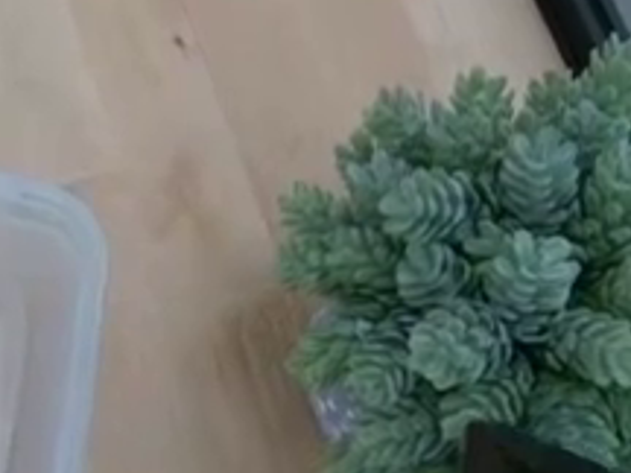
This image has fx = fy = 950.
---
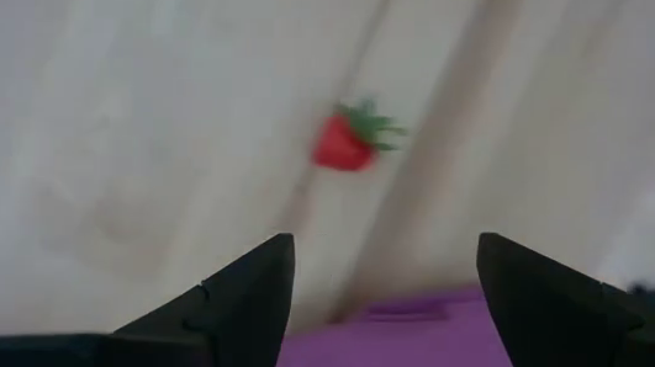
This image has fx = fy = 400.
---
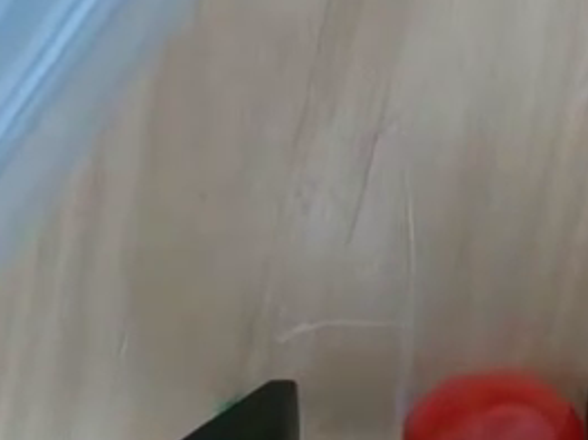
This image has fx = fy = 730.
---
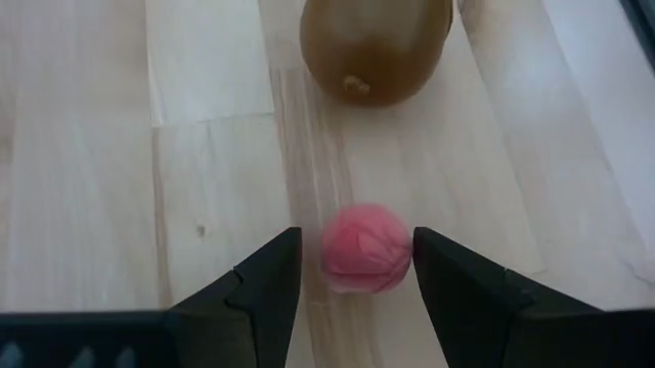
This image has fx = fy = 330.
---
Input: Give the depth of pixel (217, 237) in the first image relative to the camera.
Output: 36.5 centimetres
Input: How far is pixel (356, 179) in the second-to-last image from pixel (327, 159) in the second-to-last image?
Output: 0.5 centimetres
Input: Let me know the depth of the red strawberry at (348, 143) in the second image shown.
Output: 20.8 centimetres
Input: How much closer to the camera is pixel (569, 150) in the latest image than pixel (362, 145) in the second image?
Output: 6.6 centimetres
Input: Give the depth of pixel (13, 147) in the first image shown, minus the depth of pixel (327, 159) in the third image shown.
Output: 23.7 centimetres
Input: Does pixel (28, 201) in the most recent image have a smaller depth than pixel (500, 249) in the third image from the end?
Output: no
